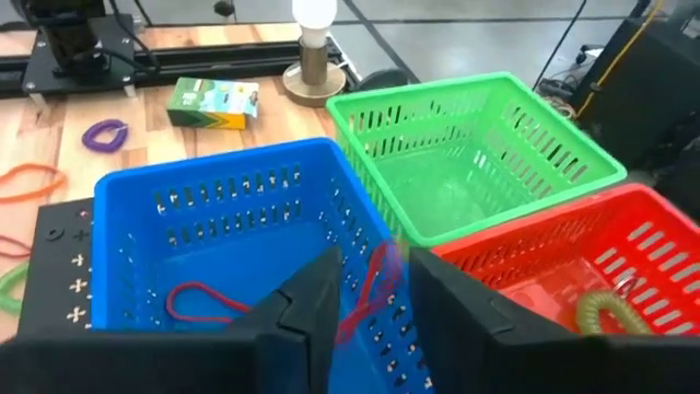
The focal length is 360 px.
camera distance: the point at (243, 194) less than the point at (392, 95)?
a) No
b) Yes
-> b
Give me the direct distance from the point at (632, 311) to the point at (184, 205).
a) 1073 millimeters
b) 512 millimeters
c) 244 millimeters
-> c
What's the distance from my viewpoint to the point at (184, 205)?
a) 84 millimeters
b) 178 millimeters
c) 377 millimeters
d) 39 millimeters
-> b
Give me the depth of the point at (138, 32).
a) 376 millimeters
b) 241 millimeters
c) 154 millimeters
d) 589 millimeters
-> d
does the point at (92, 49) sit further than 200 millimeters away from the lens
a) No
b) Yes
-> b
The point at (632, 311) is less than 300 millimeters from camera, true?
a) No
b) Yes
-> b
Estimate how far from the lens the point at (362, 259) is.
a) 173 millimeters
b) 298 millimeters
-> a
